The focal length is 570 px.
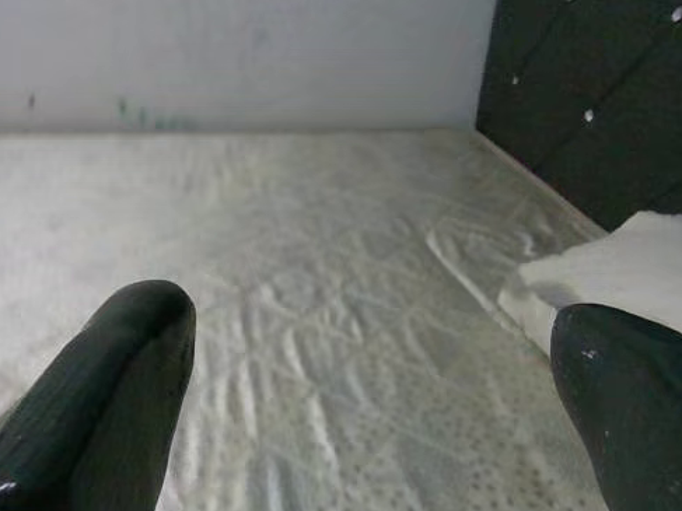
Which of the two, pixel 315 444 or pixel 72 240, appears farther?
pixel 72 240

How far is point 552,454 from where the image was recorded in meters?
0.56

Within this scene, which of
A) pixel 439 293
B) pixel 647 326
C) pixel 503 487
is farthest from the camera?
pixel 439 293

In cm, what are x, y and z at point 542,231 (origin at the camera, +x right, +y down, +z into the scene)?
(34.4, -3.9, 98.3)

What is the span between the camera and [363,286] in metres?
0.81

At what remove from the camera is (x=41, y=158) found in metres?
1.13

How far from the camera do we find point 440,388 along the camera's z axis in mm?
631

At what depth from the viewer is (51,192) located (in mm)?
1005

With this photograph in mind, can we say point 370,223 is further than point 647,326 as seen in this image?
Yes

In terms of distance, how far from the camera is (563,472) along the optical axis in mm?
540

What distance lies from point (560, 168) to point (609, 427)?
1107 mm

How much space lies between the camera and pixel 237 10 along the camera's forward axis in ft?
4.05

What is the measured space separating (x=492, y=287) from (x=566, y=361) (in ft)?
2.46

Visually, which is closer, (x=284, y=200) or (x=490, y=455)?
(x=490, y=455)

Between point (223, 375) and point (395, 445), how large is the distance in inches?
8.07

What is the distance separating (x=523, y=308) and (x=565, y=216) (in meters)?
0.39

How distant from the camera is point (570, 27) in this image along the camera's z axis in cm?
106.2

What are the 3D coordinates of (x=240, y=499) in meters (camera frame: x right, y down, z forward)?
(-0.088, 0.214, 0.493)

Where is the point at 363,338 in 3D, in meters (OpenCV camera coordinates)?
(0.028, 0.102, 0.703)

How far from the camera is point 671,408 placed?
68 millimetres

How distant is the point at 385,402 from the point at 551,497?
0.601 feet

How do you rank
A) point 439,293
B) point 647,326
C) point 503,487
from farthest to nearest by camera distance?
point 439,293 > point 503,487 > point 647,326

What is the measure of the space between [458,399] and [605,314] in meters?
0.56
